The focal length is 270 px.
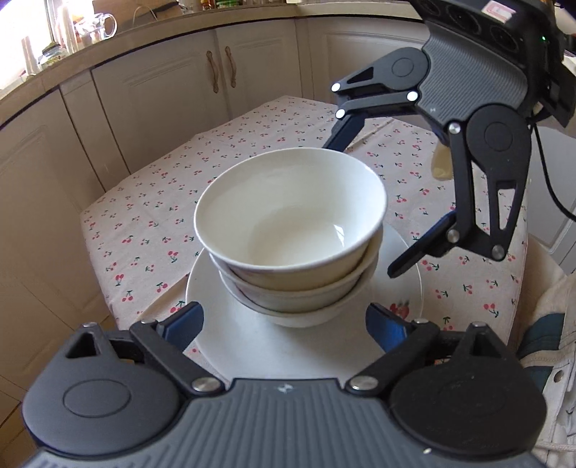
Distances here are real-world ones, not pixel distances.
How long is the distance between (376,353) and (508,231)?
4.90 inches

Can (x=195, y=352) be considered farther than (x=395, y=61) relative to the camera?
Yes

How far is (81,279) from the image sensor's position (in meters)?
0.629

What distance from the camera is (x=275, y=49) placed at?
79.5cm

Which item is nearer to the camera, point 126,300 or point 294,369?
point 294,369

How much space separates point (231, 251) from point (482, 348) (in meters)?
0.140

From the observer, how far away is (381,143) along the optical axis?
41.2 cm

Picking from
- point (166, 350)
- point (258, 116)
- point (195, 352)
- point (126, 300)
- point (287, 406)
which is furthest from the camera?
point (258, 116)

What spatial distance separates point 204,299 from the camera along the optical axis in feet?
0.689

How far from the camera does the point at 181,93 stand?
2.116 ft

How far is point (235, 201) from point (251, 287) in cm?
6.9

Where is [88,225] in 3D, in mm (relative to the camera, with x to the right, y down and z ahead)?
(-322, -27, 353)

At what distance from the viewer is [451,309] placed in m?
0.205

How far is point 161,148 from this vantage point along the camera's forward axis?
68.2 cm

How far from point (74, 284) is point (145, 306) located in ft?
2.012

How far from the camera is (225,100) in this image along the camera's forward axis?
0.770m

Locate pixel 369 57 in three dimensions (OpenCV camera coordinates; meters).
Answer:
(0.286, -0.628, 0.724)

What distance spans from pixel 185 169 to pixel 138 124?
0.342 m

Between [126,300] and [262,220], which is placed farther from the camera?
[126,300]

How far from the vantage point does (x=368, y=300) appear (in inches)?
8.10

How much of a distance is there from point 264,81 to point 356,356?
0.943 m

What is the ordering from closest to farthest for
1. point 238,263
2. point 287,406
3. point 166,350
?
1. point 287,406
2. point 166,350
3. point 238,263

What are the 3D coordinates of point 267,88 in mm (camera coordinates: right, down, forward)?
(-64, -559, 867)
